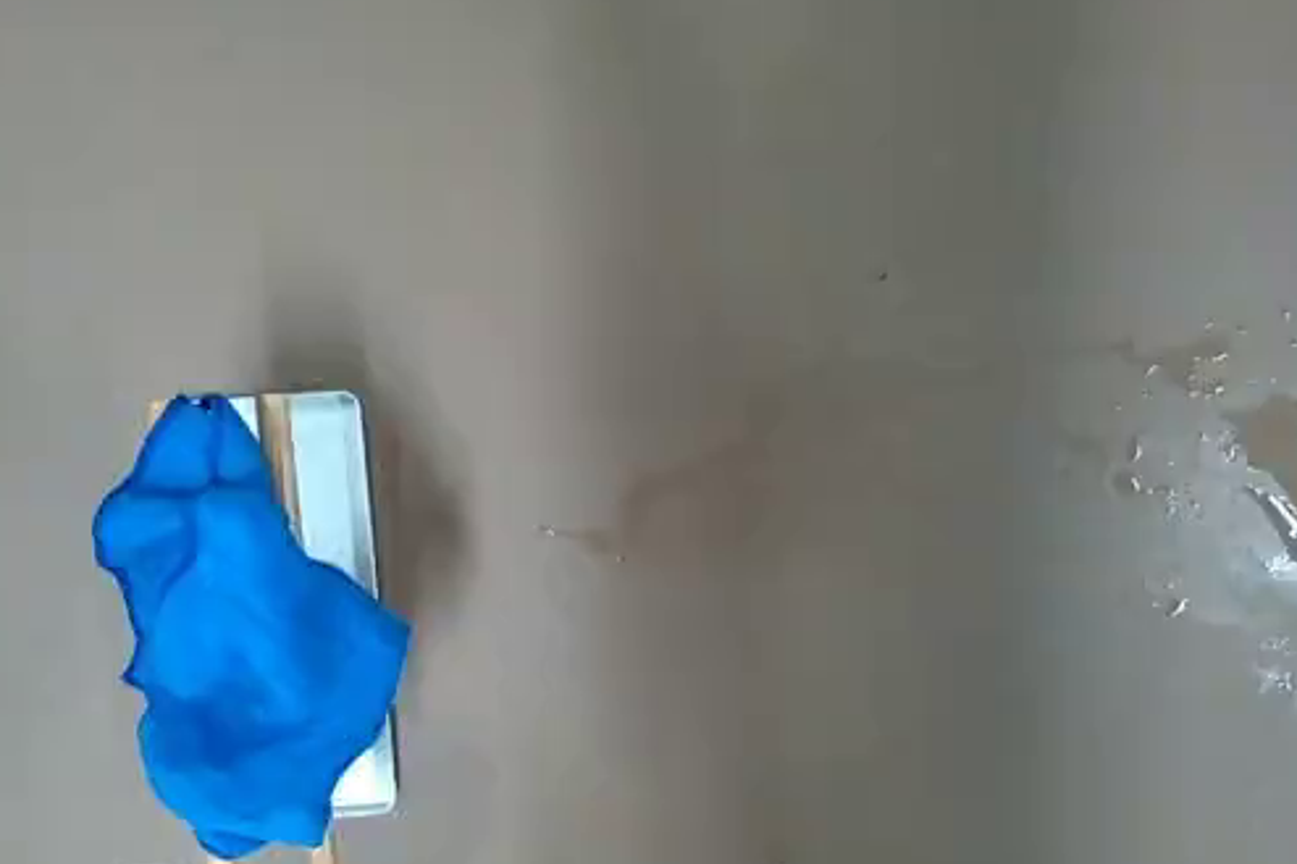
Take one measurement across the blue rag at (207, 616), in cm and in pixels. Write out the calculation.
Physical size ≈ 15.4 cm
Edges: (110, 494), (338, 780)
Apparent size = sqrt((338 - 110)^2 + (780 - 494)^2) = 366 px
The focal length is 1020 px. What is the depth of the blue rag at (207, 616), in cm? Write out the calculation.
Depth = focal length * physical size / apparent size = 1020 * 15.4 / 366 = 42.9 cm
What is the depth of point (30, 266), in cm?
53.6
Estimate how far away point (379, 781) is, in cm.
58.3
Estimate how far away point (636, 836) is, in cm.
60.4
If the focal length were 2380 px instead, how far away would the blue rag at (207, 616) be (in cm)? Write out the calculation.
Depth = focal length * physical size / apparent size = 2380 * 15.4 / 366 = 100.1 cm
